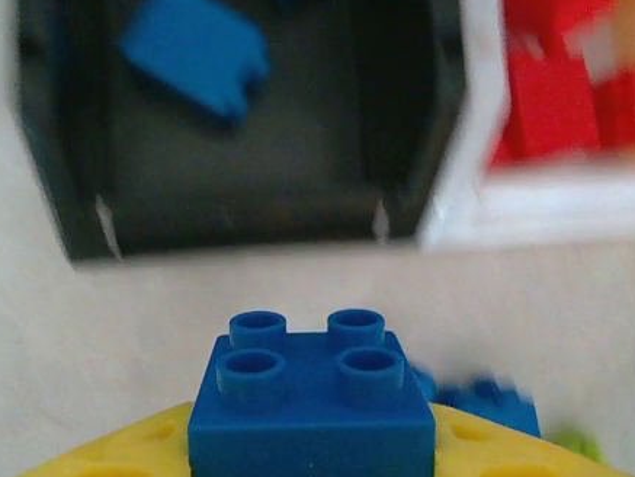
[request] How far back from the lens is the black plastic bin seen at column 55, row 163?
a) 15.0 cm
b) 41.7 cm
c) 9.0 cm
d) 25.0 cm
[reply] a
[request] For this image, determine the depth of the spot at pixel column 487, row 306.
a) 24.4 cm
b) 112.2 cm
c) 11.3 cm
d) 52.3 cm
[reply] a
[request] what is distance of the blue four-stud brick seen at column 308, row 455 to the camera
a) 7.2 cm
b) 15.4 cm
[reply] a
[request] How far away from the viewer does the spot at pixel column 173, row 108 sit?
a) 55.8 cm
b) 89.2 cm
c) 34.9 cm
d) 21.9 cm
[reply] d
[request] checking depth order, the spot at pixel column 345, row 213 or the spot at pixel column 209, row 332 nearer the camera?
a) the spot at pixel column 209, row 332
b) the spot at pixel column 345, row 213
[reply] b
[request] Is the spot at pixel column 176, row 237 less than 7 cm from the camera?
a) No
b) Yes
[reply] a
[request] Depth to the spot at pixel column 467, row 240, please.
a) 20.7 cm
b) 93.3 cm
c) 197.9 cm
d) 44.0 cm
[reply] a
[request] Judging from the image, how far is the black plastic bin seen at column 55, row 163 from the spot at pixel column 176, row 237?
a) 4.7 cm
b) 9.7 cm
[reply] a
